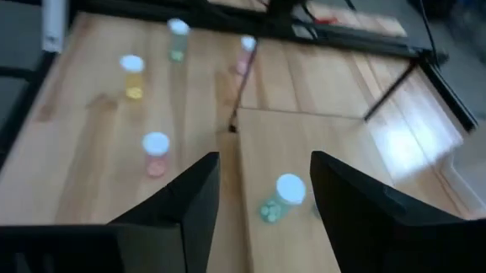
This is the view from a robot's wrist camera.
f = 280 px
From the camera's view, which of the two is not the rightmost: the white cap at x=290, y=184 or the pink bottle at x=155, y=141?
The pink bottle
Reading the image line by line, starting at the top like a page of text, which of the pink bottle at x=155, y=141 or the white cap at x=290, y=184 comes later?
The white cap
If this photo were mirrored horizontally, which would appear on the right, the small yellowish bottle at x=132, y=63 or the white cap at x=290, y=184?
The small yellowish bottle
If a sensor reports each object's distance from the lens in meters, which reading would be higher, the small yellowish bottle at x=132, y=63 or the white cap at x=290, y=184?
The small yellowish bottle
